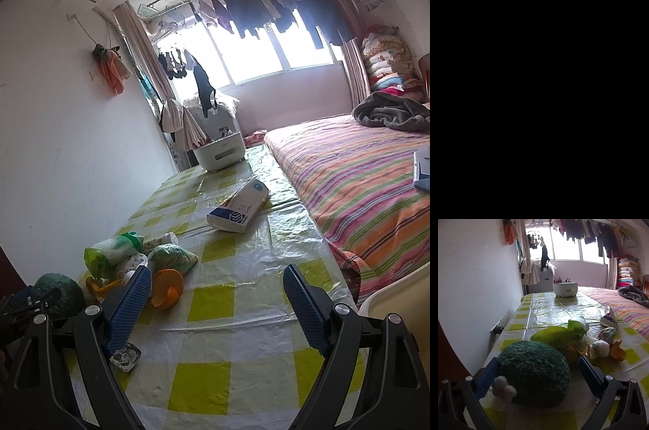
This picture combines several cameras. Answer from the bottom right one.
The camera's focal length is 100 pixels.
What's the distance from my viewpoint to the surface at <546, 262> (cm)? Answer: ~164.3 cm
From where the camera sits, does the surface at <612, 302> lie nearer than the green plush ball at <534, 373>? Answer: Nope
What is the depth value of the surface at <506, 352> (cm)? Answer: ~11.6 cm
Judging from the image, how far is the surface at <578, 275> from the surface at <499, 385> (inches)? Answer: ~113.3 in
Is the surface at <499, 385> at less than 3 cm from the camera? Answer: Nope
